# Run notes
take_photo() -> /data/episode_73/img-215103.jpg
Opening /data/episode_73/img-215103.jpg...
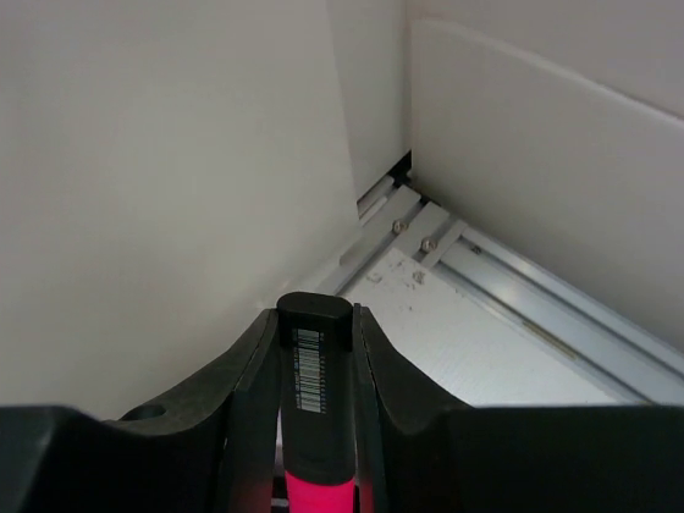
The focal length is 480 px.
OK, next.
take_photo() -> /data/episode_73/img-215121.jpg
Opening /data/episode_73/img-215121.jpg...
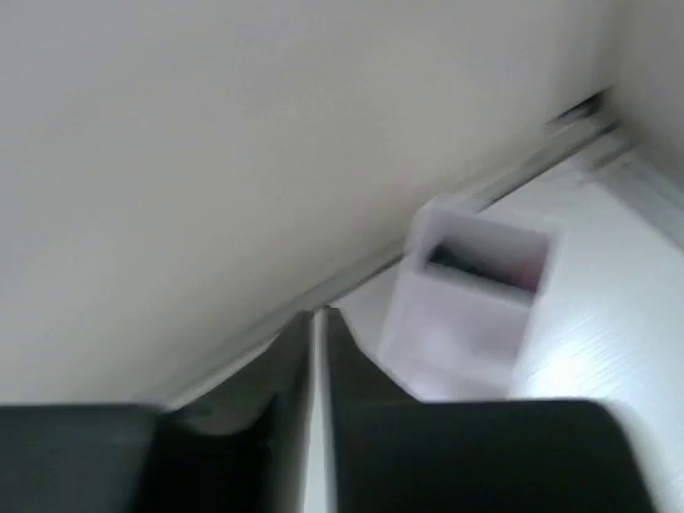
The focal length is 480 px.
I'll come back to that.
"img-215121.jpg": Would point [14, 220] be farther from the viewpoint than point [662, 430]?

No

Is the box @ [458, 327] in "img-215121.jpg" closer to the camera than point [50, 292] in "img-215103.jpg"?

No

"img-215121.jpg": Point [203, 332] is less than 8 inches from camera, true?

No

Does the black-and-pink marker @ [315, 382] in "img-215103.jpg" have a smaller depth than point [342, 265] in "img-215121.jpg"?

Yes

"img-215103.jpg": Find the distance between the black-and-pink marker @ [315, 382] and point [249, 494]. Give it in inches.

Around 2.3 inches

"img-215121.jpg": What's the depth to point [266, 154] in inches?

Around 13.8 inches

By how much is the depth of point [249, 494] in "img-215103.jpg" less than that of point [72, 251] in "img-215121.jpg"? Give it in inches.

9.6 inches

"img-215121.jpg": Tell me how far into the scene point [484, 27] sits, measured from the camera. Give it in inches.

Around 14.1 inches

